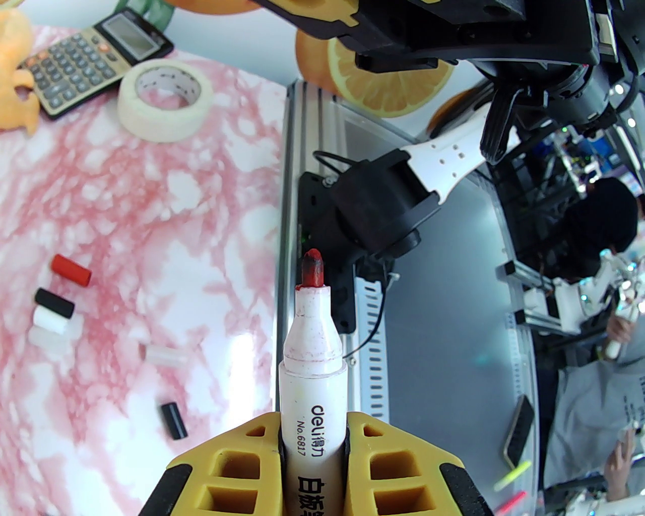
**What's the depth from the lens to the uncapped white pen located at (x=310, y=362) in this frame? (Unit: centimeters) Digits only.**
6.7

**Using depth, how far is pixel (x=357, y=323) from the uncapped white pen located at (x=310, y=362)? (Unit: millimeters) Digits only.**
318

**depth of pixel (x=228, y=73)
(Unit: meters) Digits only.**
0.432

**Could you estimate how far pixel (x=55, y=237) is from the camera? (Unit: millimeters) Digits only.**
235

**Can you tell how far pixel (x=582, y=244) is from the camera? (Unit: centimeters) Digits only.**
202.5

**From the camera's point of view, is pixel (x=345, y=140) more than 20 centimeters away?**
yes

